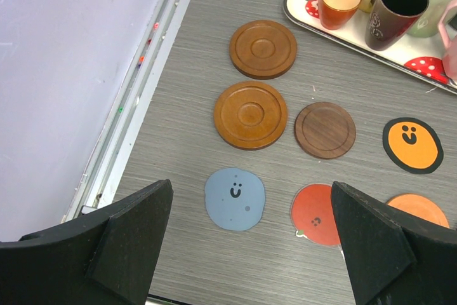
Along the approach vector, what's the offset from the TCP to the ringed brown coaster at (262,42)? A rough figure will do. Don't use digits. Thirty-four centimetres
In a straight line, how far is the black-and-orange coaster at (411,142) from the fingertips? A rough figure will do. Don't use digits. Thirty-four centimetres
My fingers vs the tray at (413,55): how far apart, left to right? A rough figure will do. Don't use digits. Twenty-six centimetres right
